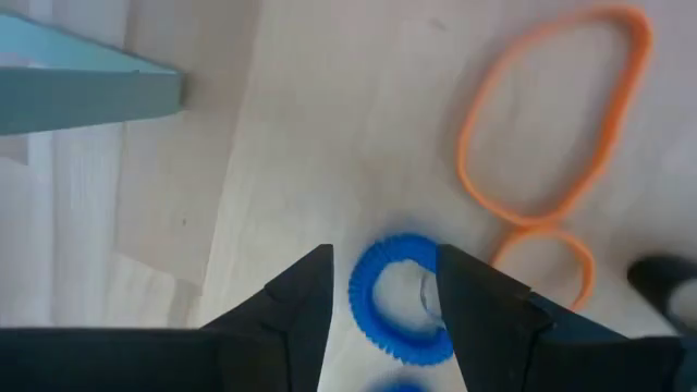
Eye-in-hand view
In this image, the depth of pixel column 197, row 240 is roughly 152 mm.
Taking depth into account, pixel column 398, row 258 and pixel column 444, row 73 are 68 mm apart.
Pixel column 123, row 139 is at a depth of 146 mm.
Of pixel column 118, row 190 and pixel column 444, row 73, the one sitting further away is pixel column 118, row 190.
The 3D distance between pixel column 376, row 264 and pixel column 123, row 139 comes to 116 mm.
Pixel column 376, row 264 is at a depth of 136 mm.
